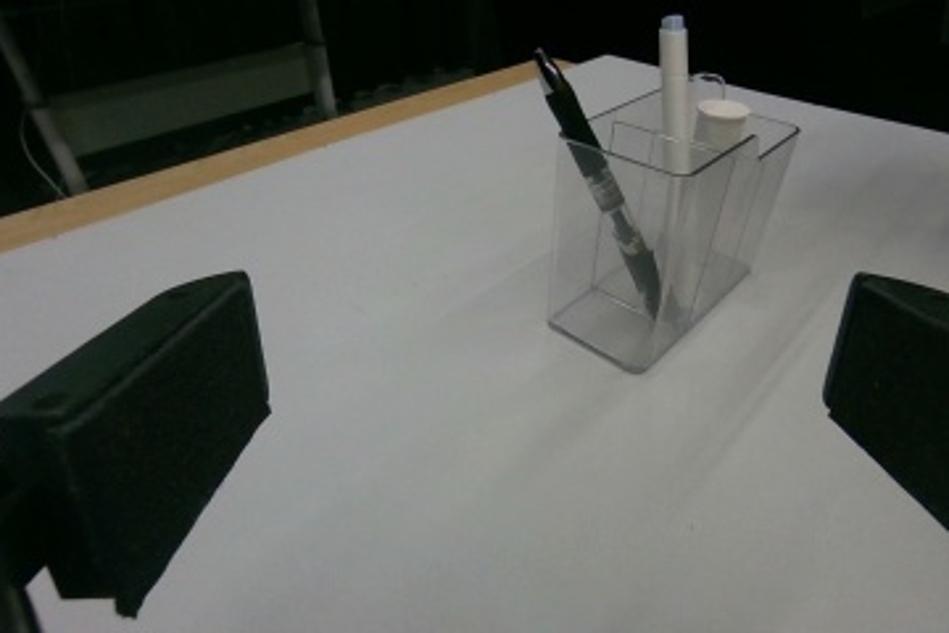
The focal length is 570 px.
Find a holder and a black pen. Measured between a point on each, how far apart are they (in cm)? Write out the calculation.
Holder: at (694, 209), depth ≈ 22.9 cm
Black pen: at (568, 112), depth ≈ 23.1 cm
Offset across the image ≈ 6.4 cm
Depth offset = 23.1 - 22.9 = 0.2 cm
Total distance = √(offset across the image² + depth offset²) = √(6.4² + 0.2²) = 6.4 cm
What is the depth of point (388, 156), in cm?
46.7
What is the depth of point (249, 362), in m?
0.077
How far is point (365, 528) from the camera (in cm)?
21.0
